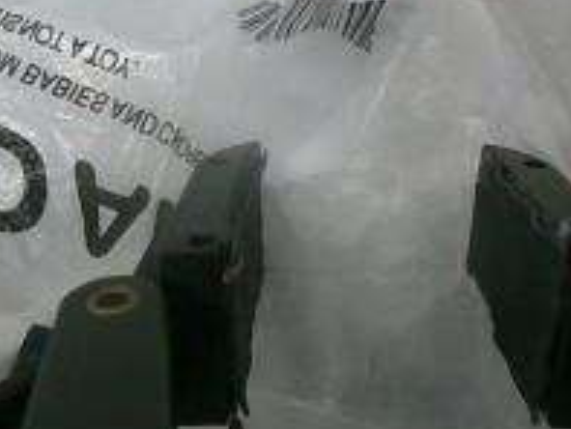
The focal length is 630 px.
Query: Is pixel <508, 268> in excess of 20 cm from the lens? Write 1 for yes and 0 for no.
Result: 0
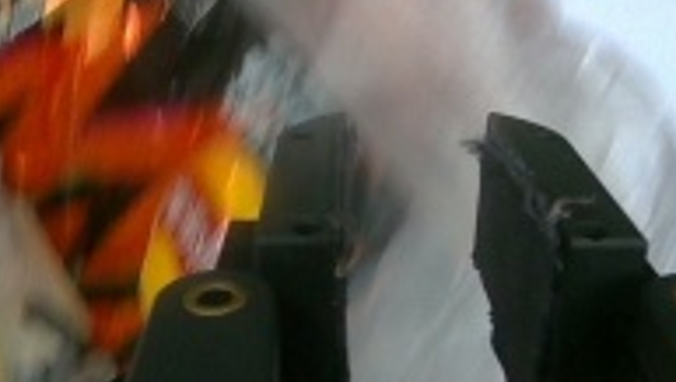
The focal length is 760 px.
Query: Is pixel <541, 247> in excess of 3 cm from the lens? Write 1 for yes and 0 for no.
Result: 1
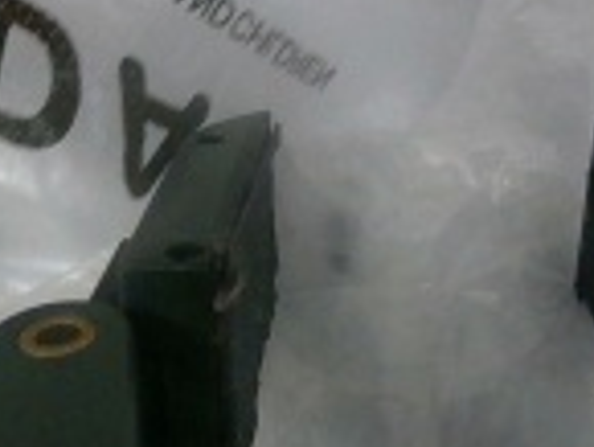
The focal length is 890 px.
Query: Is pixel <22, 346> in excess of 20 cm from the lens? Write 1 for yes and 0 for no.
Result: 0
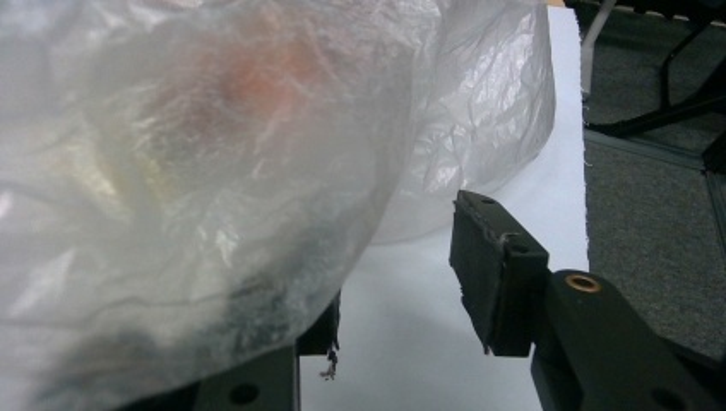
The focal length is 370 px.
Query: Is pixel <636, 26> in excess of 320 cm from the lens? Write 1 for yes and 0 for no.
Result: 0
